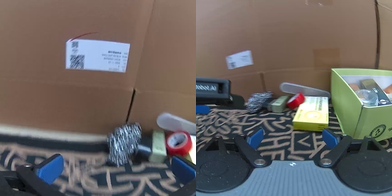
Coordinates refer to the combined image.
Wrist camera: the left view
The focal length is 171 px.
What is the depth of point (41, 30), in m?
0.175
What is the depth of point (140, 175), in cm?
23.1
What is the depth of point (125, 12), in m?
0.176
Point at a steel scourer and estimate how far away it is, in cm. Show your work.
Location: (124, 143)
Endpoints: (123, 165), (124, 124)
Size in the image = √((124 − 123)² + (165 − 124)²) = 41 px
Actual size ≈ 6.1 cm
Depth = focal length × actual size / size in the image = 171 × 6.1 / 41 = 25.4 cm
